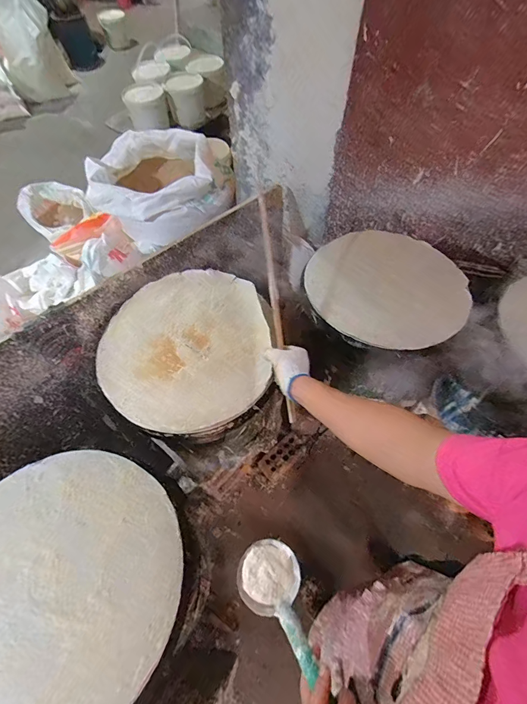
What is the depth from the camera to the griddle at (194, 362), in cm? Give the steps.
Opposite edges: (97, 347), (271, 347)
Real span across the view ≈ 36.8 cm
Span in pixels = 271 - 97 = 174 px
Focal length ≈ 330 px
Distance from the camera = focal length * real span / span in pixels = 330 * 36.8 / 174 = 69.8 cm
